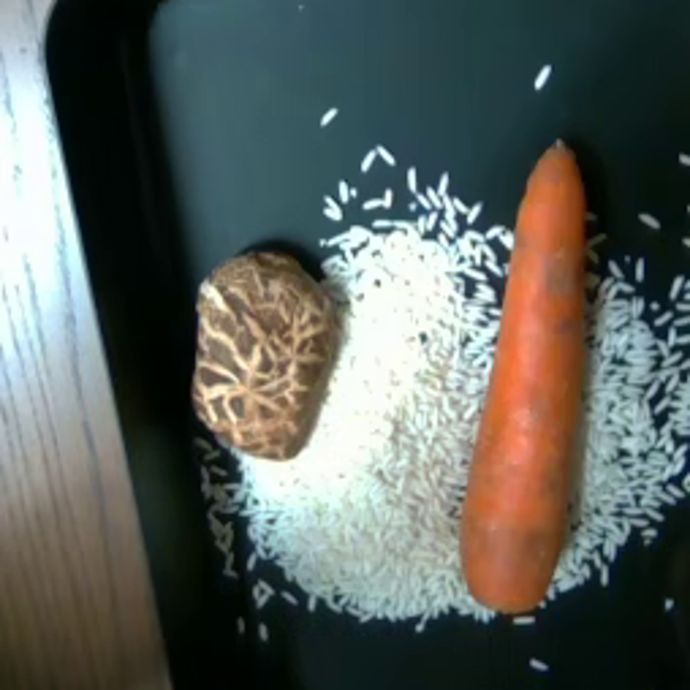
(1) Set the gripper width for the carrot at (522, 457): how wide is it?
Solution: 25 millimetres.
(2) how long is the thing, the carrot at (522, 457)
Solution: 137 millimetres.
